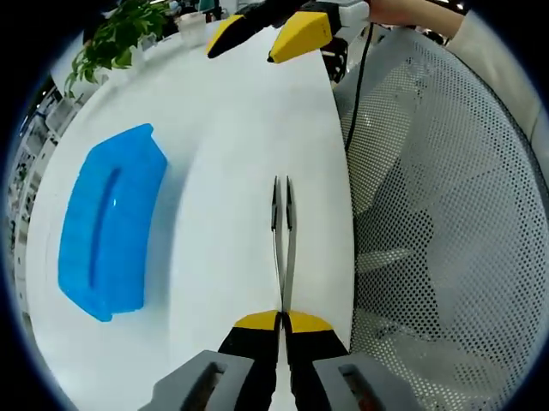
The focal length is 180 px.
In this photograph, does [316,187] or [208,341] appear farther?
[316,187]

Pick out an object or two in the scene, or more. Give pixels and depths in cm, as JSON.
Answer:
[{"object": "tweezers", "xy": [290, 248], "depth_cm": 13.9}]

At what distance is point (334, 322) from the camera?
12.2 cm

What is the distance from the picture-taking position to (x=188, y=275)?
12.9 cm

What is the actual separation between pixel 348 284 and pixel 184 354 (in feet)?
0.498

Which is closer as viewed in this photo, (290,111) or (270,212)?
(270,212)

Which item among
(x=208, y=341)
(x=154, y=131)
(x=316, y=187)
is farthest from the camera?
(x=154, y=131)

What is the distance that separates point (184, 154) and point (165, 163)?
23 mm

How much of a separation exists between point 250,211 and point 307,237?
51mm

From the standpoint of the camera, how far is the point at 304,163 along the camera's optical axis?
0.534 feet

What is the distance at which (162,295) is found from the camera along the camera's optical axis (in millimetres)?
121

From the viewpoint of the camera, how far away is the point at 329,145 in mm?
172

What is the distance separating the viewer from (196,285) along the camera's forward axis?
12.7 cm

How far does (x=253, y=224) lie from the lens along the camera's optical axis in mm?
144

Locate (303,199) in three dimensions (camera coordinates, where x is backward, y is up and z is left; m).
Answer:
(-0.152, 0.021, -0.016)

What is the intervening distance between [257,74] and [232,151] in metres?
0.182

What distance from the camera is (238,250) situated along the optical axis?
137mm

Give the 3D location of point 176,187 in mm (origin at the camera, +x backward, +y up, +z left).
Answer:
(-151, 35, 105)
